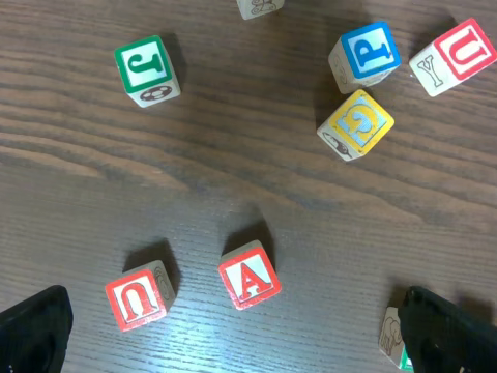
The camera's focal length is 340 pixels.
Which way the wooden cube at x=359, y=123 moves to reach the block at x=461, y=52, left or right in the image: right.
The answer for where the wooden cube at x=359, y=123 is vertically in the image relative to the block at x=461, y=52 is down.
